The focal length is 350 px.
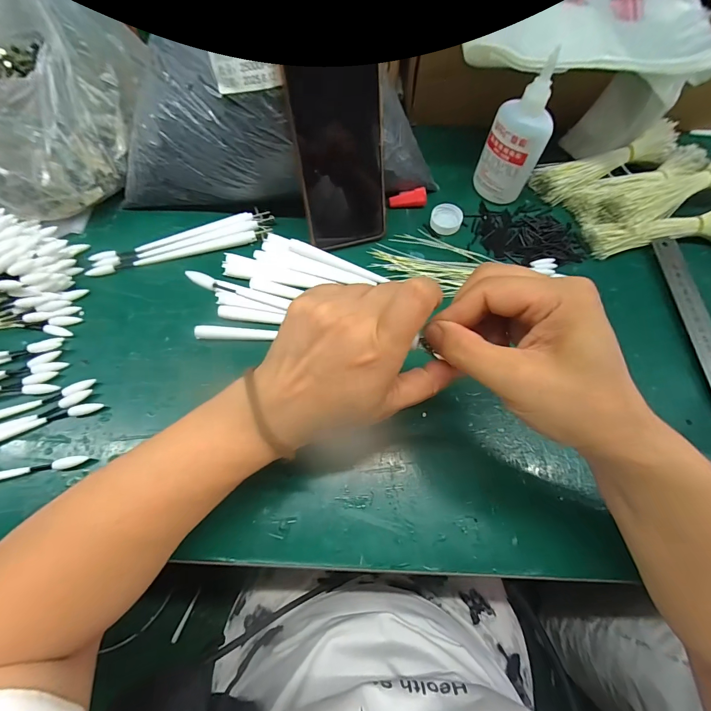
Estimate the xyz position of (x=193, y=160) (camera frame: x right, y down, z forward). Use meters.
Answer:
(-0.151, -0.182, 0.325)

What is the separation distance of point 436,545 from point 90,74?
1.687ft

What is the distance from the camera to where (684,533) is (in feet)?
0.583

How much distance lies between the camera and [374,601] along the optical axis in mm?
363

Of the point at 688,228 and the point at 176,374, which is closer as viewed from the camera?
the point at 176,374

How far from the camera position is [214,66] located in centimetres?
25.8

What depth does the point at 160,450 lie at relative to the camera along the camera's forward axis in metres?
0.191

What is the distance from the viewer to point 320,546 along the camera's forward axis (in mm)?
246

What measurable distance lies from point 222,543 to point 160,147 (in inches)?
13.58

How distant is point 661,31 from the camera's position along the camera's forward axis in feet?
1.015

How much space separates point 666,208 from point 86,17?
23.08 inches

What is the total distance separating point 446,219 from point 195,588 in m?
1.016

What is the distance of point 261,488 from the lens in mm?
262

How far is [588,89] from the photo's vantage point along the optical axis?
0.406m

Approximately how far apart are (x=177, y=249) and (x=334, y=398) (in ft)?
0.882

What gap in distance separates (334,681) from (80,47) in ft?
1.946

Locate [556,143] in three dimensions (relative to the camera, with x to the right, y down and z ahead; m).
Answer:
(0.259, -0.273, 0.448)

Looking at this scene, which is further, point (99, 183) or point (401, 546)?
point (99, 183)

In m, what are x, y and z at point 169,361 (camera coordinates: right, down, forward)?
(-0.162, 0.006, 0.303)

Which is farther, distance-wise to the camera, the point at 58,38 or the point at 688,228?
the point at 688,228

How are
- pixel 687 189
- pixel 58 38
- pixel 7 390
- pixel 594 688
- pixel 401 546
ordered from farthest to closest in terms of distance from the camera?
pixel 594 688, pixel 687 189, pixel 58 38, pixel 7 390, pixel 401 546

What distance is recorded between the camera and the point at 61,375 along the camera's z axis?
0.960ft

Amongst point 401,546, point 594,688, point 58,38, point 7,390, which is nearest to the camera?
point 401,546
